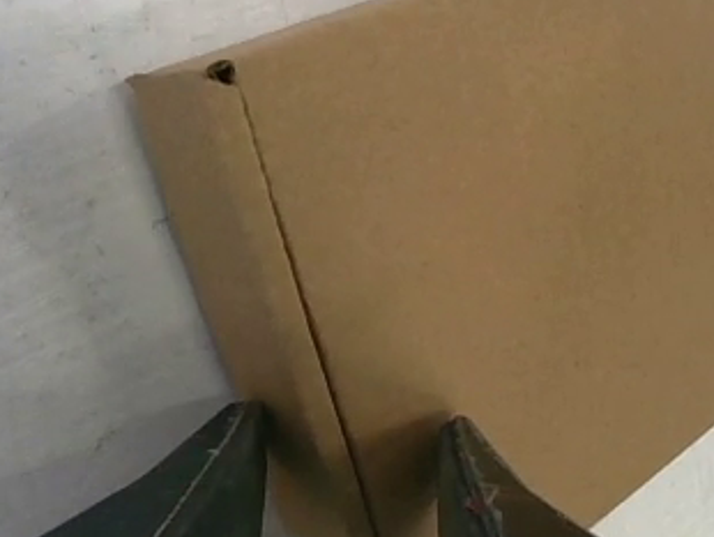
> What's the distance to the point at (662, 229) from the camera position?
175mm
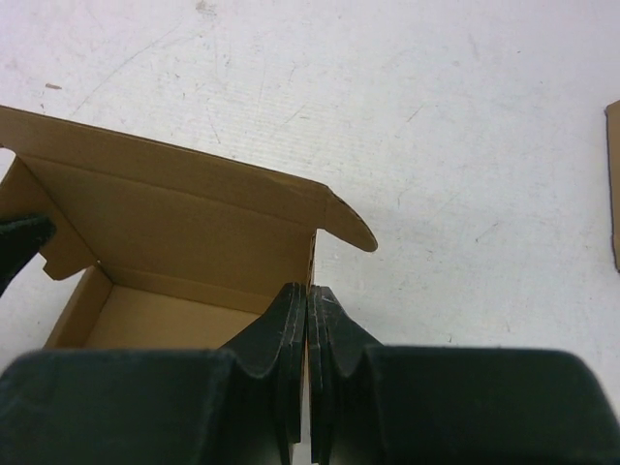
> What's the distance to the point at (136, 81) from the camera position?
279mm
